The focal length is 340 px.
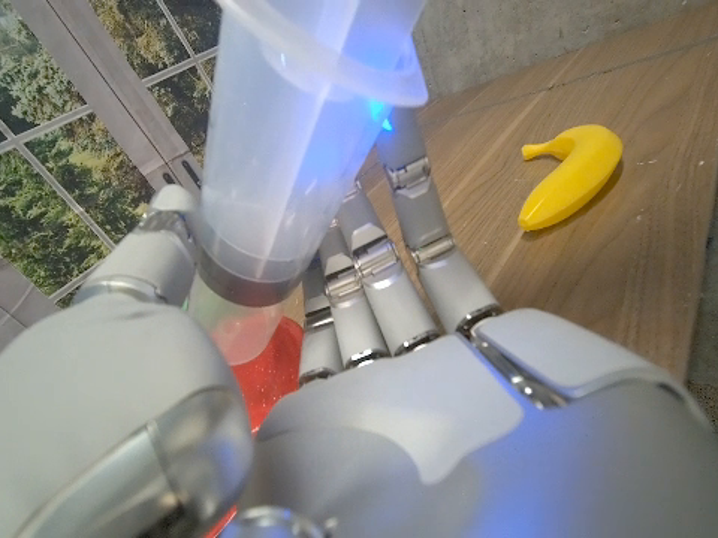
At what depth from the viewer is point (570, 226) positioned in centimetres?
26.5

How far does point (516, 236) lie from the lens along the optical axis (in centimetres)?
28.5

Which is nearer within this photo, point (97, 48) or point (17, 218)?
point (17, 218)

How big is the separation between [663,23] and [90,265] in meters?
1.048

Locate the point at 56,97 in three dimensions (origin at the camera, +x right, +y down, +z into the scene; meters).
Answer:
(-0.481, -0.249, 0.534)

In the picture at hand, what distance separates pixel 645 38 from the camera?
0.561 m

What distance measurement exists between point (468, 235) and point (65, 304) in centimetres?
64.2

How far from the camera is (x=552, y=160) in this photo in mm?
365

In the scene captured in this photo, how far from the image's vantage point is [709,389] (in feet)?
2.782

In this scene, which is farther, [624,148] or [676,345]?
[624,148]

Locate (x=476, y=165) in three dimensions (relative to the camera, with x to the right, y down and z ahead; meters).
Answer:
(0.155, -0.126, 0.446)

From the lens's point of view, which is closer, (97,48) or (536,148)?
(536,148)

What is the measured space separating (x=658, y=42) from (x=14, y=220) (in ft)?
3.296

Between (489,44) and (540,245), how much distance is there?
0.740 meters

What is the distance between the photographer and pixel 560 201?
26.4 centimetres

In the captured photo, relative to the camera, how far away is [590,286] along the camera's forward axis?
8.29 inches

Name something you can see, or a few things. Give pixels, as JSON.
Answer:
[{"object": "translucent syringe", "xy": [286, 142]}]

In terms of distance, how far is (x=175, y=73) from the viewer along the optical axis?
0.653 metres
